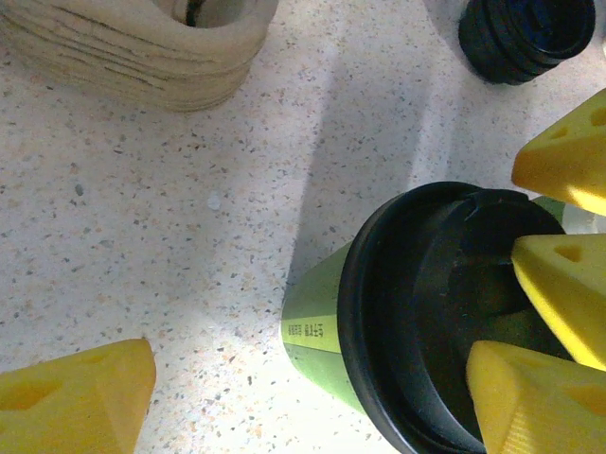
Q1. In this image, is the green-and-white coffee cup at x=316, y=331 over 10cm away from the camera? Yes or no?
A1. yes

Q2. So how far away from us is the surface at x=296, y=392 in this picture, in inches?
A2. about 7.6in

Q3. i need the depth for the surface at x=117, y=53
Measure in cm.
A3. about 12.2cm

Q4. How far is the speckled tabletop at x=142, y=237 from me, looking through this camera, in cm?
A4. about 18.1cm

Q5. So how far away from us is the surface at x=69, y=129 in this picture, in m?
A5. about 0.178m

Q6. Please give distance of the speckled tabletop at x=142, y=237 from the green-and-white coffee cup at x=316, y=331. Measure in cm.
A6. about 10.1cm

